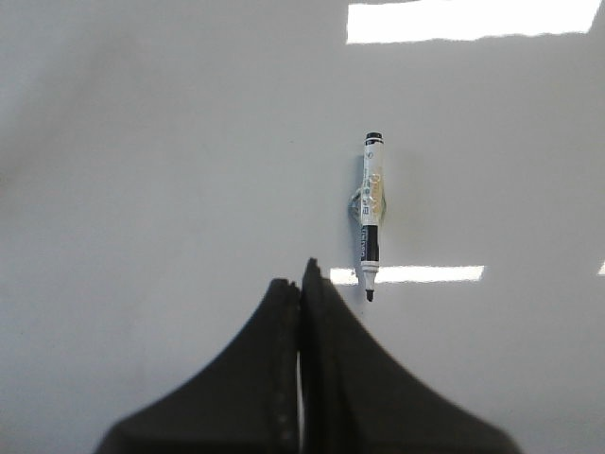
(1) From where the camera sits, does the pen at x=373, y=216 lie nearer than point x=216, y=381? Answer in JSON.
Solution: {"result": false}
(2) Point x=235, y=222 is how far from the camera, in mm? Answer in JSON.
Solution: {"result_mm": 392}
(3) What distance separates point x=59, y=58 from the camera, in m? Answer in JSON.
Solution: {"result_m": 0.431}
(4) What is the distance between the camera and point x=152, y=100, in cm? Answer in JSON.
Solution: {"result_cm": 42.0}
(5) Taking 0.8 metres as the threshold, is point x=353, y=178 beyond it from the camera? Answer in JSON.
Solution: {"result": false}
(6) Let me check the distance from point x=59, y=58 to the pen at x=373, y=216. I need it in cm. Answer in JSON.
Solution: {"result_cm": 32.3}
